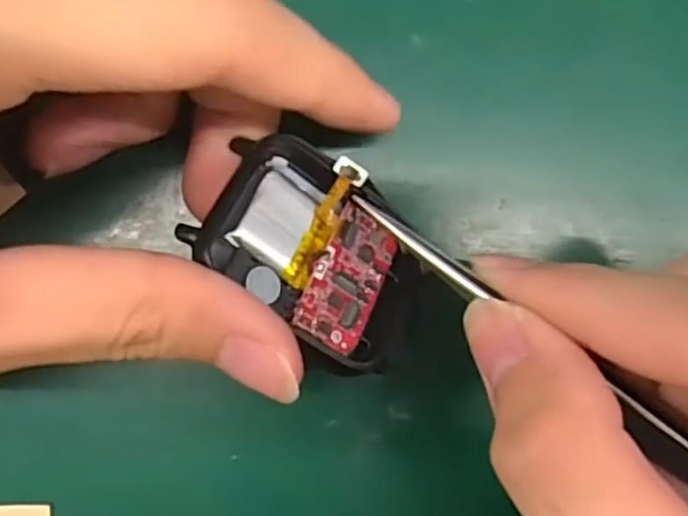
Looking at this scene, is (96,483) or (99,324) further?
(96,483)

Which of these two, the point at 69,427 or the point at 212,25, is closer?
the point at 212,25

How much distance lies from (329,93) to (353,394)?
0.068 metres

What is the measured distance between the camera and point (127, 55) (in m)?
0.091

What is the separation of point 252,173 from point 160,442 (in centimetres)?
6.1

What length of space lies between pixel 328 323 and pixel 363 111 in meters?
0.041

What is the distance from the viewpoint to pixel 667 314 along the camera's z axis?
0.357 ft

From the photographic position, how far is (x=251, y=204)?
13.1 cm

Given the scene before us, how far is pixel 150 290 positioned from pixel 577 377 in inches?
2.80

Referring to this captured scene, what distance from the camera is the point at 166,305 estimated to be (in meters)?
0.112

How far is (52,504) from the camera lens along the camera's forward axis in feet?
0.474

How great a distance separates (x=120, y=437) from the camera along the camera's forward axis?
0.145 m

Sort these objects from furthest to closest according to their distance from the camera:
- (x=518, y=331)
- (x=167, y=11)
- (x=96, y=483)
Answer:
(x=96, y=483) > (x=518, y=331) > (x=167, y=11)

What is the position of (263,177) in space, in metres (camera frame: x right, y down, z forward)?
(-0.016, -0.016, 0.135)

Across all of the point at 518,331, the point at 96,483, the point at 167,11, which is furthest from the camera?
the point at 96,483

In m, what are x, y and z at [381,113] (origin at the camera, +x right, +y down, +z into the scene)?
(0.007, -0.028, 0.134)

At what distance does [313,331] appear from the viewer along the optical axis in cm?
13.3

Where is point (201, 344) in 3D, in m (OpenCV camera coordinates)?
(-0.024, 0.015, 0.117)

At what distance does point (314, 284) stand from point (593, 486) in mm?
60

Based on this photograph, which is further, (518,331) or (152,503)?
(152,503)

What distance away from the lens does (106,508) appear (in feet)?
0.478

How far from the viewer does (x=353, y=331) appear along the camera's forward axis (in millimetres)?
138
